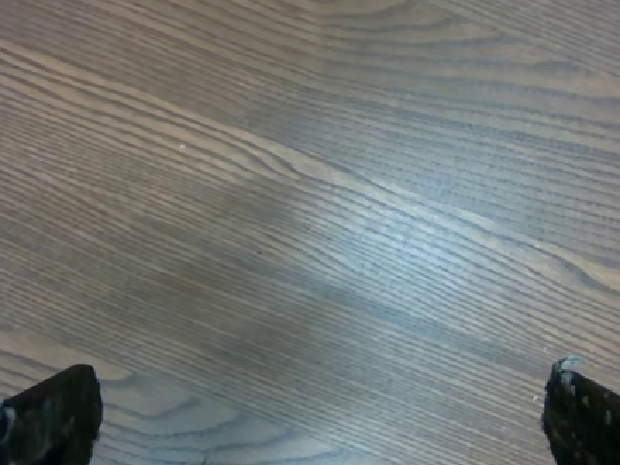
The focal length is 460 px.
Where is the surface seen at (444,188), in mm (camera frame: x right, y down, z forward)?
(85, -28, 286)

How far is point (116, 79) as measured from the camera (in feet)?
0.94

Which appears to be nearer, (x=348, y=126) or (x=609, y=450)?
(x=609, y=450)

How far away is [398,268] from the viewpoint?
0.928 ft

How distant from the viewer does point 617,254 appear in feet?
0.94

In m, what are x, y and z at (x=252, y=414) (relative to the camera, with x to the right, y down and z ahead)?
(-0.034, 0.110, 0.278)

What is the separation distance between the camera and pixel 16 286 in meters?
0.28

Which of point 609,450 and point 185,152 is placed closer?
point 609,450

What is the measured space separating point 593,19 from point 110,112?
0.32m

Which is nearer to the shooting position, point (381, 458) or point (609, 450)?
point (609, 450)

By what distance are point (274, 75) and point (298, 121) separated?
0.03 metres

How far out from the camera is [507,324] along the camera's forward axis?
28.2 cm

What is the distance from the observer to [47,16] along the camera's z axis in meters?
0.29

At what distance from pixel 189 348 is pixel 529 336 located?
21.0 centimetres

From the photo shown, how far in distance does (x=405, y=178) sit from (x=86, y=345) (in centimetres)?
21.9

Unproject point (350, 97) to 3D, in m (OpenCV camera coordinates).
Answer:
(0.026, -0.085, 0.289)

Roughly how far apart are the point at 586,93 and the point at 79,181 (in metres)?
0.33

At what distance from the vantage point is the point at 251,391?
10.96 inches

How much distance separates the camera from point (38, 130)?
28.5 cm

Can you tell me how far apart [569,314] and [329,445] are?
0.17 meters

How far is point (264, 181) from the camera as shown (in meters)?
0.28
